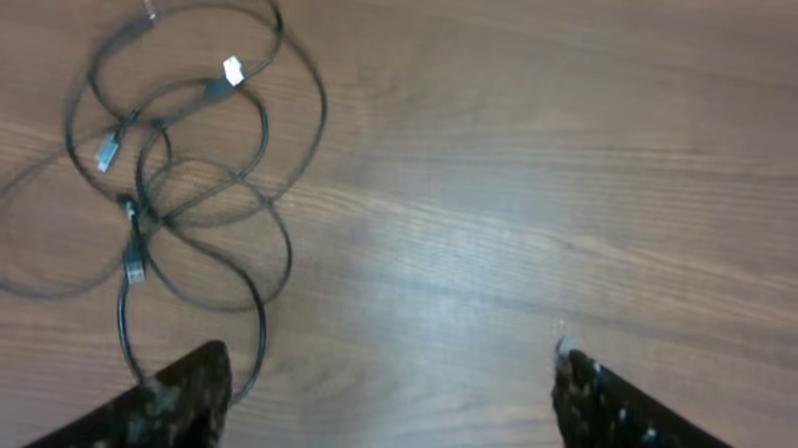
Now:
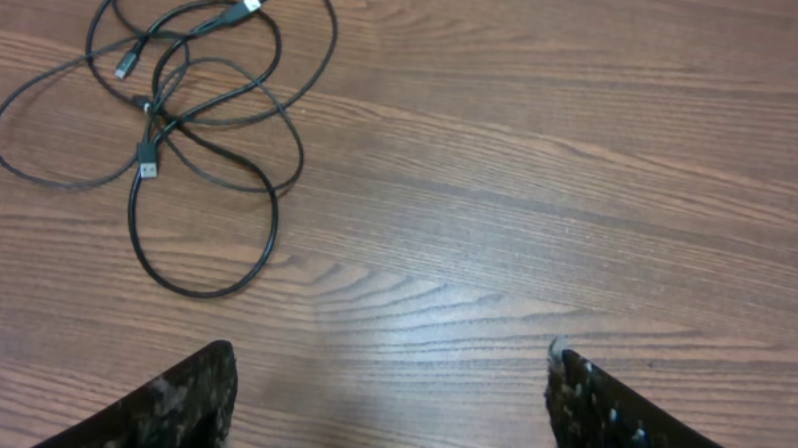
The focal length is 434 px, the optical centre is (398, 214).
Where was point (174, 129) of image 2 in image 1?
[161, 228]
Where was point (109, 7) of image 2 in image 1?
[88, 86]
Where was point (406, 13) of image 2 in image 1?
[399, 89]
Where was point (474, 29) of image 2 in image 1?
[470, 107]
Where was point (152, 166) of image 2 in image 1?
[139, 272]
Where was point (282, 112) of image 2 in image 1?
[270, 207]
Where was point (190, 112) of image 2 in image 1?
[177, 209]
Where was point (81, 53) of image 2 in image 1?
[62, 142]
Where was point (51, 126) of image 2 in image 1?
[35, 225]
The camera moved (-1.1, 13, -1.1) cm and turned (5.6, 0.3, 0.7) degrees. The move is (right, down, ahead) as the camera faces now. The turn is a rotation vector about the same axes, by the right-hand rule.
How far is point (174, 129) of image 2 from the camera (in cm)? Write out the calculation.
Same point in image 1: (161, 228)
Lens distortion: small
Without the rotation = (161, 228) rotated by (-5.6, -0.3, -0.7) degrees = (157, 274)
Disparity in y = 274 - 129 = 145 px
Pixels from centre = 274 - 214 = 60 px
Depth = (focal length × move down - pixels from centre × move ahead) / disparity = (434 × 13 - 60 × (-1.1)) / 145 = (5642 - (-66)) / 145 = 5708 / 145 = 39.4 cm
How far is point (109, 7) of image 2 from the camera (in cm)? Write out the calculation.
Same point in image 1: (88, 86)
Lens distortion: small
Without the rotation = (88, 86) rotated by (-5.6, -0.3, -0.7) degrees = (91, 134)
Disparity in y = 134 - 7 = 127 px
Pixels from centre = 134 - 214 = -80 px
Depth = (focal length × move down - pixels from centre × move ahead) / disparity = (434 × 13 - (-80) × (-1.1)) / 127 = (5642 - 88) / 127 = 5554 / 127 = 43.7 cm
